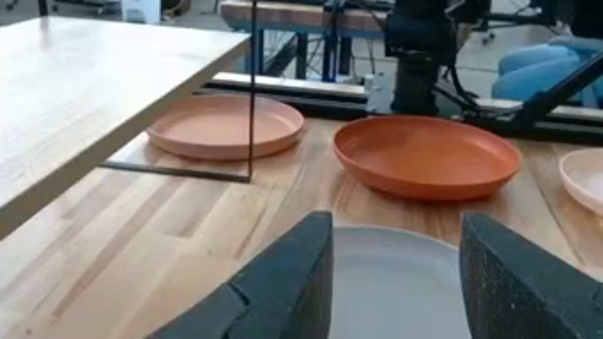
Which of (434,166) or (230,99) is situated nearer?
(434,166)

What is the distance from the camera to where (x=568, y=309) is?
6.7 centimetres

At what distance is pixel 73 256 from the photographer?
446mm

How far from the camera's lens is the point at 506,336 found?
81 mm

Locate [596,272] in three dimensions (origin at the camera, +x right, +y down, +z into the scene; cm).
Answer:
(23.4, 8.2, 43.7)

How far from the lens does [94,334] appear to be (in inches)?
14.48

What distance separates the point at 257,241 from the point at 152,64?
0.164m

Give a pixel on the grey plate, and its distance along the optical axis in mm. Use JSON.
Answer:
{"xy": [393, 320], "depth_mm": 381}

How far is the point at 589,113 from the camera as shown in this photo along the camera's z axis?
0.759 metres

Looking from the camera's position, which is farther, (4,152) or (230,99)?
(230,99)

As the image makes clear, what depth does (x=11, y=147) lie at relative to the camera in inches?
10.01

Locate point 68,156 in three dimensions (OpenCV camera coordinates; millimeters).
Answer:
(-97, -6, 249)

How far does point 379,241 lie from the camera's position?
463 mm

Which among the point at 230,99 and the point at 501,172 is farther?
the point at 230,99

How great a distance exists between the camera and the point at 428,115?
28.79 inches

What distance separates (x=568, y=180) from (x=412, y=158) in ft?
0.540

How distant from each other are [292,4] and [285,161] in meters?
1.287

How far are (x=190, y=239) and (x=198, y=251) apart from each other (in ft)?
0.068
